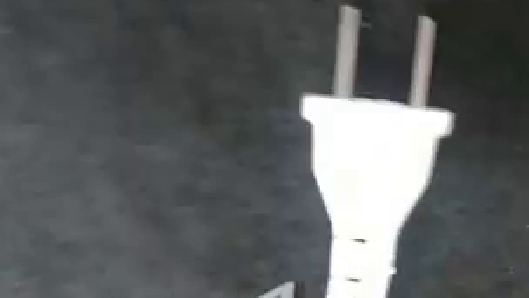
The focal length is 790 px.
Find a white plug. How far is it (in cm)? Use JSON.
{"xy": [371, 145], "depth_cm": 12.2}
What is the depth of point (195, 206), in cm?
15.5
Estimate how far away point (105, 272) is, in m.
0.162
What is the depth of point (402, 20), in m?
0.138
